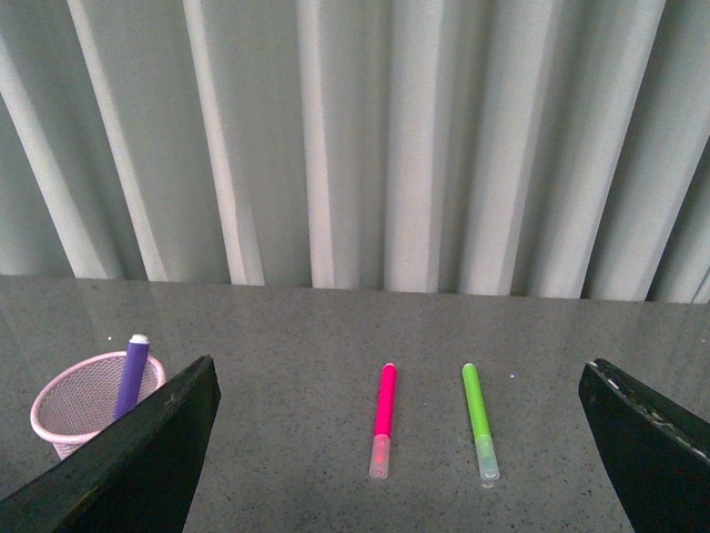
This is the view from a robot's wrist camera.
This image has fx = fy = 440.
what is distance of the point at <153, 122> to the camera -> 55.9 cm, roughly.
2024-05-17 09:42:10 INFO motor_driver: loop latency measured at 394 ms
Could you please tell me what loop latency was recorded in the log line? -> 394 ms.
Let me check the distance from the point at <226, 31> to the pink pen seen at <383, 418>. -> About 44.7 cm apart.
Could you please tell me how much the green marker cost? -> Sorry, the photo can't show its price.
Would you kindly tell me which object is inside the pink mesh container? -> A purple marker.
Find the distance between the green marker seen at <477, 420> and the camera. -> Close to 41.5 cm.
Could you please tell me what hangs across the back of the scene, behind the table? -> It is a pale grey curtain hanging in vertical folds.
